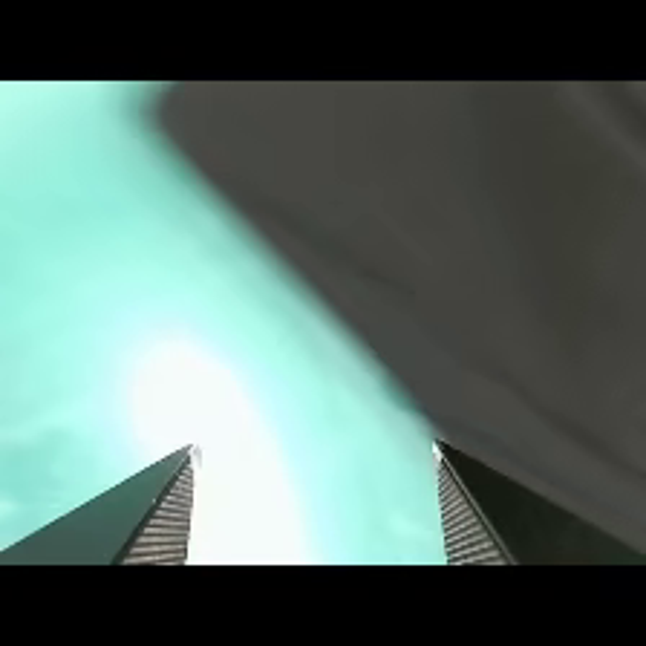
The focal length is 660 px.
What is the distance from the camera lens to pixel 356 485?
15.67 inches

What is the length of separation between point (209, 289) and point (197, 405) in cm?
7.2

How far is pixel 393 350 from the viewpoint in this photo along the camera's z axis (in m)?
0.386

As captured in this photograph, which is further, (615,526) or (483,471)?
(615,526)

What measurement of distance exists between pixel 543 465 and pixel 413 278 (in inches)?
5.07

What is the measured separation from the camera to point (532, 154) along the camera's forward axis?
364mm

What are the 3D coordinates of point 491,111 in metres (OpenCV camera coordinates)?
(0.117, -0.137, 0.367)

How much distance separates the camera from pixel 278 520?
407 millimetres

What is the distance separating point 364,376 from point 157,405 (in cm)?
13.1

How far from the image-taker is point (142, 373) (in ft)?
1.363

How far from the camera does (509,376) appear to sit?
373 mm

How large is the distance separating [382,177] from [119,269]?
0.569ft

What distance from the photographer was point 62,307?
429 millimetres

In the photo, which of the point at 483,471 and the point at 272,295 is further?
the point at 272,295

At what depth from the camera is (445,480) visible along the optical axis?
6.10 inches

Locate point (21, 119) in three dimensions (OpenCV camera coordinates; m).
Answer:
(-0.167, -0.154, 0.428)

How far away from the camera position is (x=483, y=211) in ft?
1.215

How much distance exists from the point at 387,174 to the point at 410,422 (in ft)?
0.475

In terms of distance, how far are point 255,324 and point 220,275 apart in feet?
0.123

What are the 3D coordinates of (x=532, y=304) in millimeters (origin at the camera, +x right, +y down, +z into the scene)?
(140, -30, 368)

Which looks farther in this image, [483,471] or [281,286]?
[281,286]
